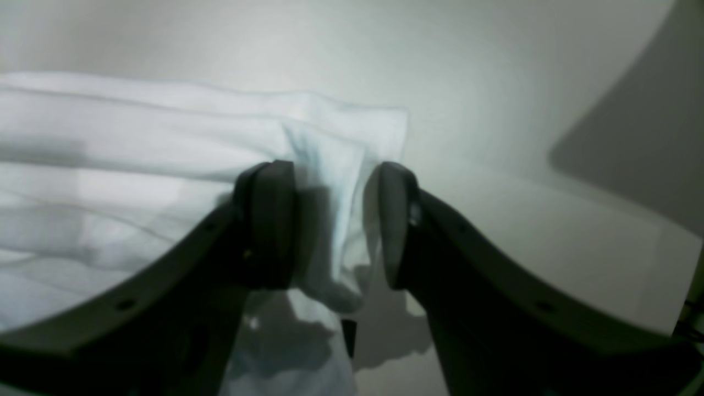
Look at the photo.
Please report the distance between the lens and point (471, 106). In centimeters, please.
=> Close to 14.1 cm.
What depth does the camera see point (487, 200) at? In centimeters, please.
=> Estimated at 15.5 cm.
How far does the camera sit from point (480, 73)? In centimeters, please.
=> About 13.9 cm from the camera.
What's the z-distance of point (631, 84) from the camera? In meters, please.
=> It's roughly 0.164 m from the lens.
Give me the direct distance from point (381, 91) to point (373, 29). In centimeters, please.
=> Close to 2.4 cm.
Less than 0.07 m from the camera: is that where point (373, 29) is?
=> No
